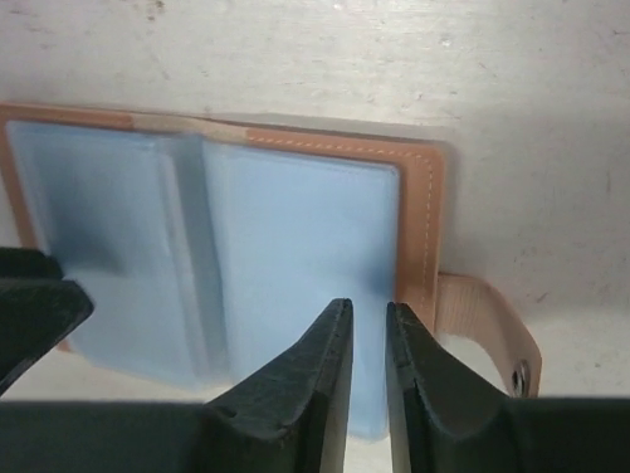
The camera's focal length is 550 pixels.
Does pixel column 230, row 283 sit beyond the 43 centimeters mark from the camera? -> no
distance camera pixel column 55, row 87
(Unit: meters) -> 0.190 meters
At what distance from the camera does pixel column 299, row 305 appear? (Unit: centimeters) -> 18.1 centimeters
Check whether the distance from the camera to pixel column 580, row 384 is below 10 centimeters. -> no
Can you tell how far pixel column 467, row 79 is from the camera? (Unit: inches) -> 5.5 inches
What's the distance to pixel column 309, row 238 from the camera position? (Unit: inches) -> 6.6 inches
